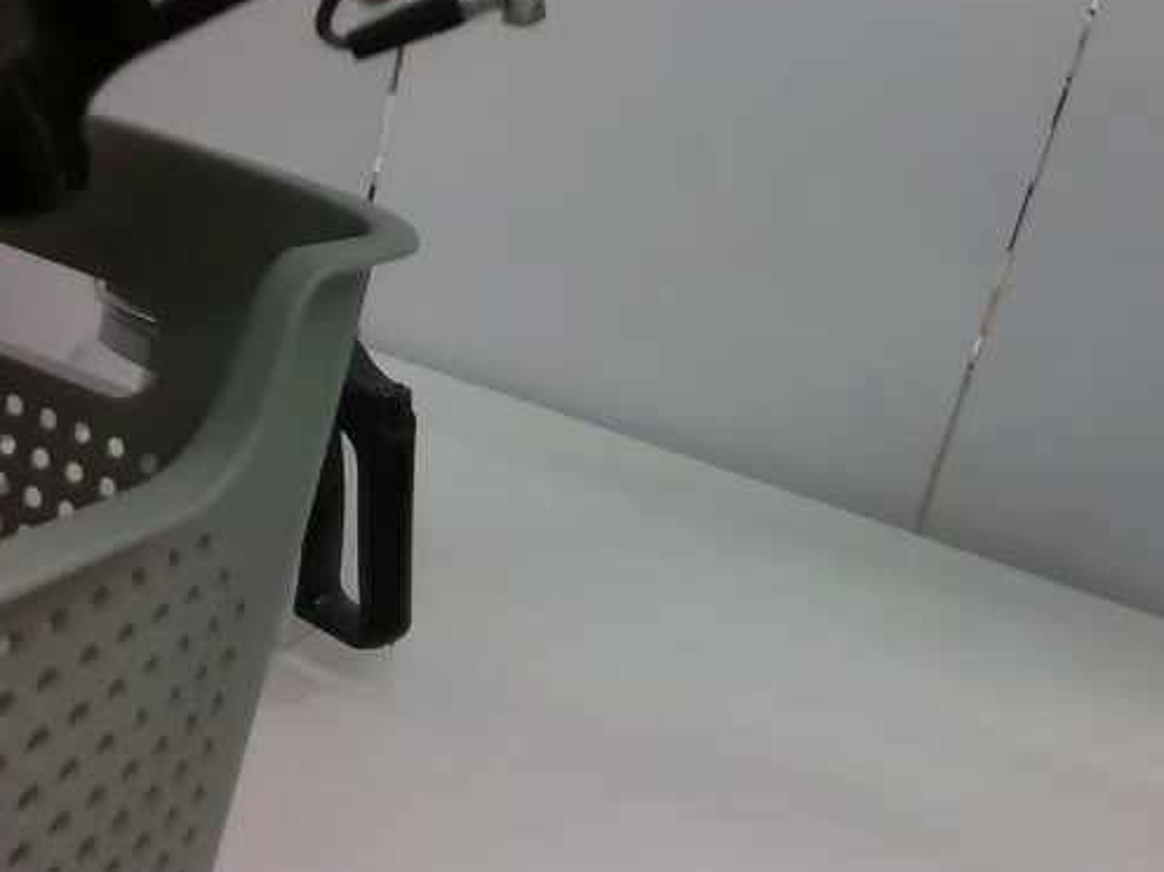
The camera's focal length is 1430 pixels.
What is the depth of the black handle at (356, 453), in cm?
48.8
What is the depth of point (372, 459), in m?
0.468
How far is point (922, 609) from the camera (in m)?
0.725
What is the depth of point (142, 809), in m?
0.264
